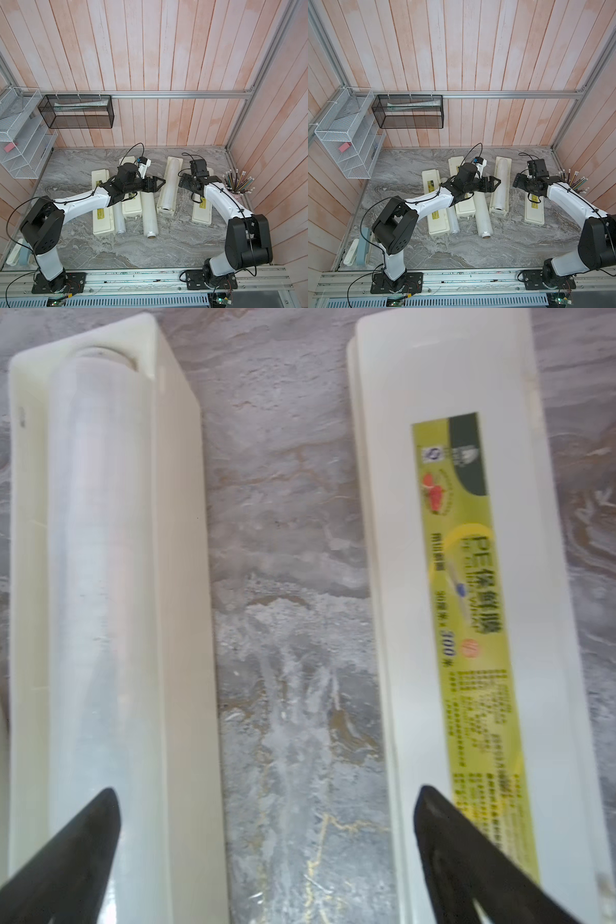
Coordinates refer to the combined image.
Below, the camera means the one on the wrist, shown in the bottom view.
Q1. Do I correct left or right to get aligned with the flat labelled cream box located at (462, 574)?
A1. right

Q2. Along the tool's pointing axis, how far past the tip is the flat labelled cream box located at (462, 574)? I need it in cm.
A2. 9.8 centimetres

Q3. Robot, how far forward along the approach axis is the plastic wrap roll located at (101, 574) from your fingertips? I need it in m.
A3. 0.092 metres

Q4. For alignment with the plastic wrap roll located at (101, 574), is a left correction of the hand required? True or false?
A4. true

